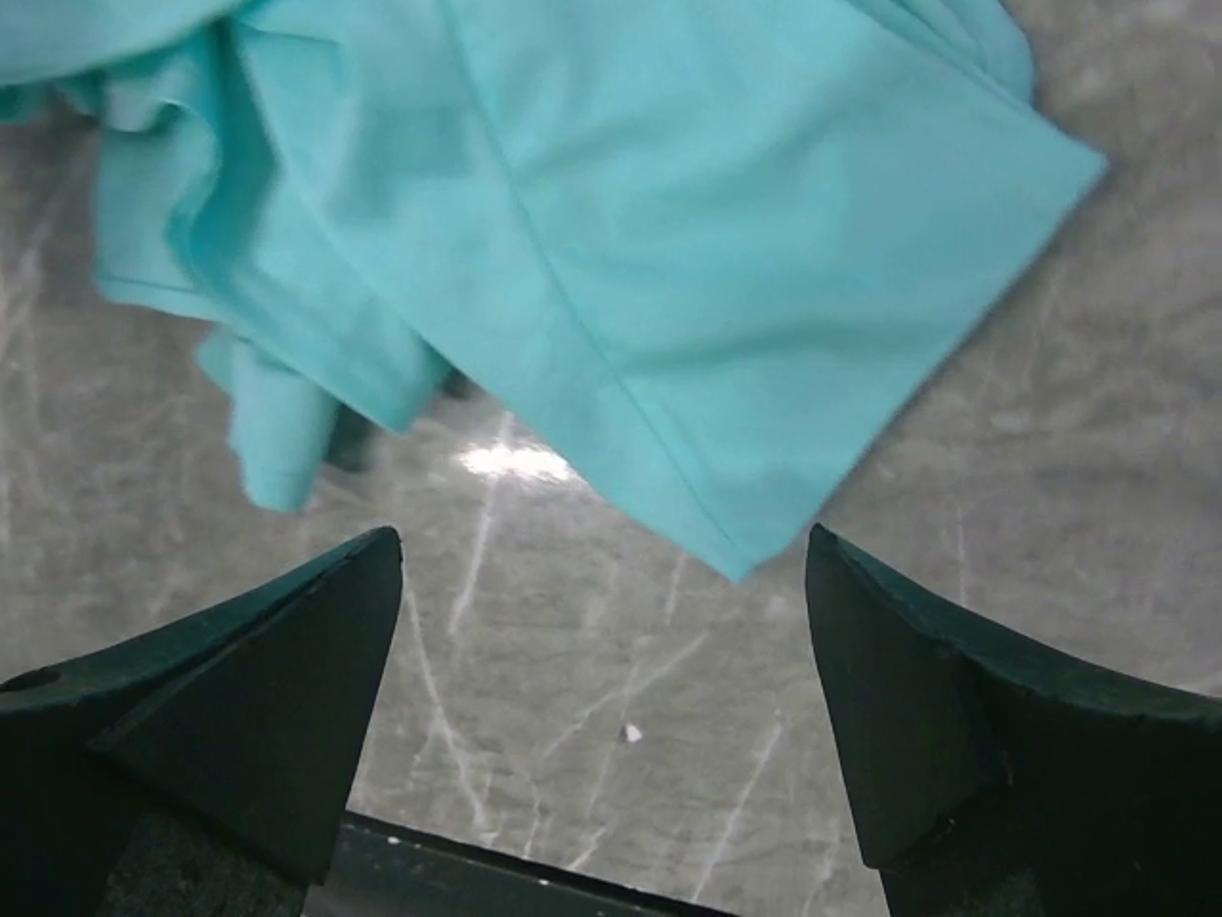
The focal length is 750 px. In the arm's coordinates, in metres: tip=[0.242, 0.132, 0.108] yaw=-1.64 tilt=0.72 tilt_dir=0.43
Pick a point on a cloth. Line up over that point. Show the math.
Cloth: at (701, 230)
Going straight down, the gripper lands at: (727, 447)
Error right in the image ≈ -0.005 m
Error up in the image ≈ 0.063 m
Image right, in the arm's axes = (cos(yaw), sin(yaw)) = (cos(-1.64), sin(-1.64)) = (-0.069, -0.998)
Image up, in the arm's axes = (-sin(yaw), cos(yaw)) = (0.998, -0.069)
Move = error right × image right + error up × image up = -0.005 × (-0.069, -0.998) + 0.063 × (0.998, -0.069) = (0.063, 0.001) m
Target = tip + move = (0.242, 0.132) + (0.063, 0.001) = (0.305, 0.133) m
Distance to move = √(0.063² + 0.001²) = 0.063 m
Lined up to begin with (within 0.02 m)? 0.063 ≥ 0.02, so no
